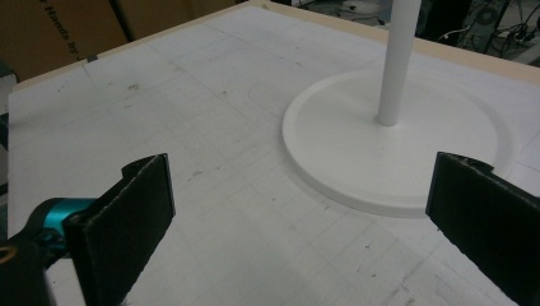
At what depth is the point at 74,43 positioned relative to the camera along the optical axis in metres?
1.303

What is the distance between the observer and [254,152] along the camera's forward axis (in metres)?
0.278

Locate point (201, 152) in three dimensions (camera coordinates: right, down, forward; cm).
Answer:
(-7.0, -0.1, 28.9)

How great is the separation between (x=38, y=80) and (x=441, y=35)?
1751 millimetres

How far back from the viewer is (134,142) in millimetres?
320

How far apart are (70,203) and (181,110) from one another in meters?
0.301

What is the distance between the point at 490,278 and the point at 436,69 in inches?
13.58

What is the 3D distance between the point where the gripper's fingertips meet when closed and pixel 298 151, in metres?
0.143

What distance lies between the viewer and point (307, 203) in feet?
0.735

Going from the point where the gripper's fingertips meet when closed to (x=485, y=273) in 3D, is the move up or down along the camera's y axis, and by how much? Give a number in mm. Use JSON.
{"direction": "down", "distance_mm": 24}

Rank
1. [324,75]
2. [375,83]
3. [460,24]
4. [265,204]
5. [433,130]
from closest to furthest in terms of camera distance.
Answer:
[265,204]
[433,130]
[375,83]
[324,75]
[460,24]

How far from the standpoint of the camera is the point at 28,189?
285 millimetres

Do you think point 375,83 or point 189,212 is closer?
point 189,212

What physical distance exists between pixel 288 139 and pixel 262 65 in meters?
0.193

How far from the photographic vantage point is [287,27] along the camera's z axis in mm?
520

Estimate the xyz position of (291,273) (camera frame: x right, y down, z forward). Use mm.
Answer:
(15, 80, 184)

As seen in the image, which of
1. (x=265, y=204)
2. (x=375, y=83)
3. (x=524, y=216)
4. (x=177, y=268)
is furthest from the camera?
(x=375, y=83)

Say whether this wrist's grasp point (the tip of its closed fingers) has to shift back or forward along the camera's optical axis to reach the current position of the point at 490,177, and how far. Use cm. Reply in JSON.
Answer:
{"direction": "back", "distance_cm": 4.0}

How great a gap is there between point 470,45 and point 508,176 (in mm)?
1645

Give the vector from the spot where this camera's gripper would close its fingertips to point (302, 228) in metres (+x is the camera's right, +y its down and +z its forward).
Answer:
(0.016, 0.048, 0.095)

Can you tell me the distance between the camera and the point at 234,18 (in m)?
0.598

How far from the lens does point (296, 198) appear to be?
229 millimetres

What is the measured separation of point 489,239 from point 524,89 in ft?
1.070

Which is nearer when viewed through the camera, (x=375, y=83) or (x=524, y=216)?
(x=524, y=216)

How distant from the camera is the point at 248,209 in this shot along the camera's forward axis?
0.746ft

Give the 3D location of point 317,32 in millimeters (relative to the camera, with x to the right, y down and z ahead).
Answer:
(86, -212, 483)

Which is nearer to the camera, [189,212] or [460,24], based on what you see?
[189,212]
